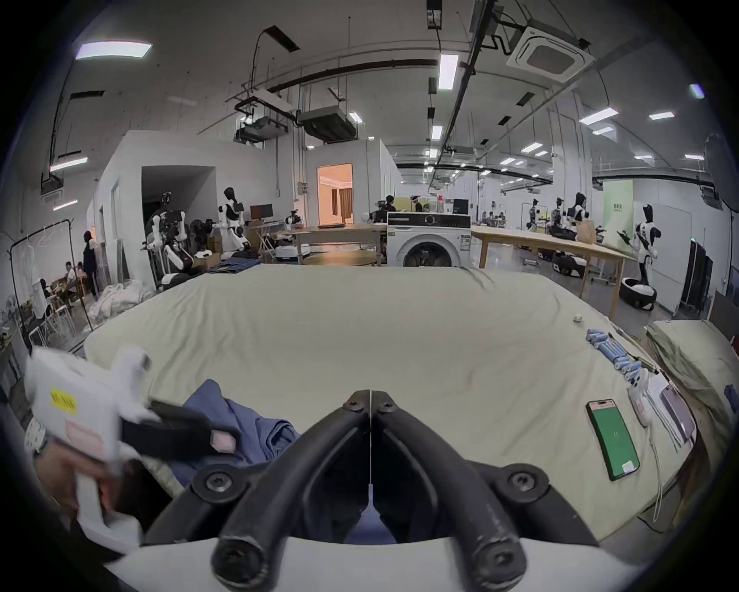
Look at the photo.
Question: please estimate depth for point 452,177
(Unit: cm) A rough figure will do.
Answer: 667 cm

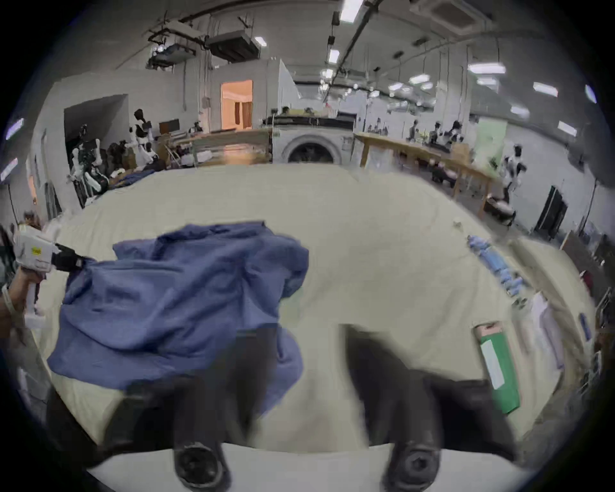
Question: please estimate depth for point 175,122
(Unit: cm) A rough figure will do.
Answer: 349 cm

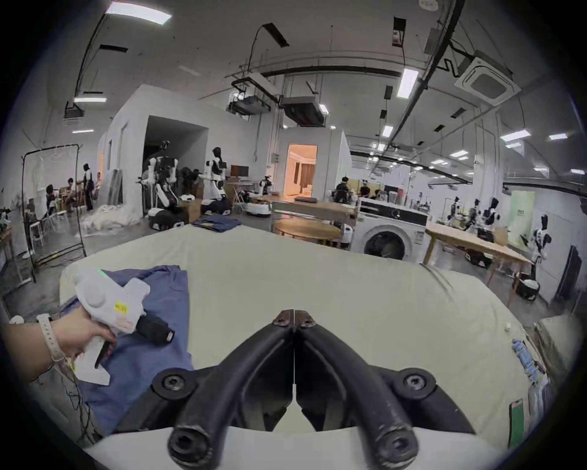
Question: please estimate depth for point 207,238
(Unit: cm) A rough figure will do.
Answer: 85 cm

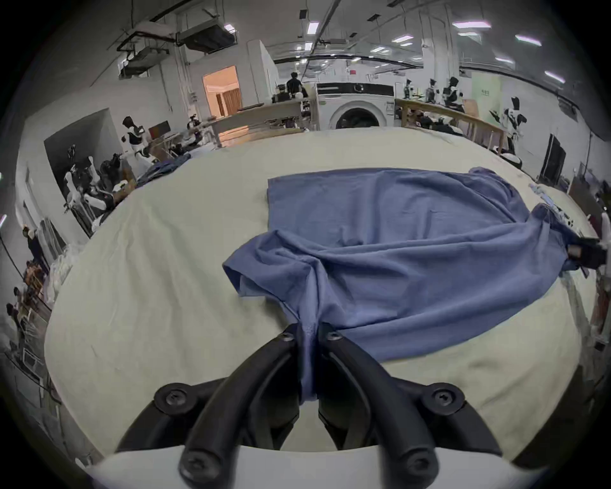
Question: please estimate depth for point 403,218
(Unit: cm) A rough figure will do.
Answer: 22 cm

